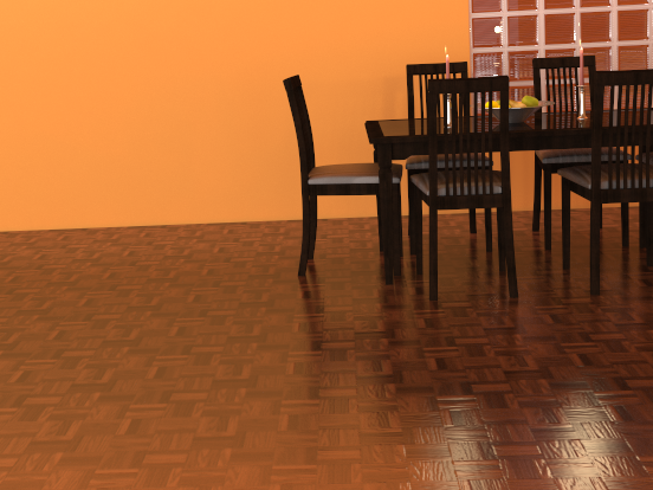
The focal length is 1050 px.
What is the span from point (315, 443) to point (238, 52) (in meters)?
3.06

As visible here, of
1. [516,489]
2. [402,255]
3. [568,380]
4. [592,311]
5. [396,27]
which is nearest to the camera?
[516,489]

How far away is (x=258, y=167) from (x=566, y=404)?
9.46 ft

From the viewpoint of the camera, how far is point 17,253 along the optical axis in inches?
194

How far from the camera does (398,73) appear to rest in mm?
5300

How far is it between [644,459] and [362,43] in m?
3.22

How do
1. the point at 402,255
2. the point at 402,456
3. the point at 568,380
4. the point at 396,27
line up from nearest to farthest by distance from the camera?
the point at 402,456
the point at 568,380
the point at 402,255
the point at 396,27

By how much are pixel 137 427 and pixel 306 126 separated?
1.97 metres

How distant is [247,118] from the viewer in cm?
536

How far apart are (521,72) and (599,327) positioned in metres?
2.17

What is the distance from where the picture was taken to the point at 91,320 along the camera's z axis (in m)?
3.77

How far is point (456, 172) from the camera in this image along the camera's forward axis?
3.78 metres

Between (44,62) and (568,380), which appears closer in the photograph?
(568,380)

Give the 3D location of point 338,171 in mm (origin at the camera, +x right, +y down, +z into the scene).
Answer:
(50, -300, 4239)

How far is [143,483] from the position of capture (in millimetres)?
2432

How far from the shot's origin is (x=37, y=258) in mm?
4809

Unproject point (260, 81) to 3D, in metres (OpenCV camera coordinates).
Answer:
(-0.34, -0.84, 5.31)

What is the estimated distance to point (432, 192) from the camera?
379 centimetres

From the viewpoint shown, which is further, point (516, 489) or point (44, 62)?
point (44, 62)

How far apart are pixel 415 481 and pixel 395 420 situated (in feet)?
1.17

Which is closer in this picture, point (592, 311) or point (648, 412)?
point (648, 412)

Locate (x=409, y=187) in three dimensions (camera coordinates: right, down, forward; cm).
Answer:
(36, -25, 451)

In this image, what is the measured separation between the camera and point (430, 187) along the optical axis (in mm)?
3788
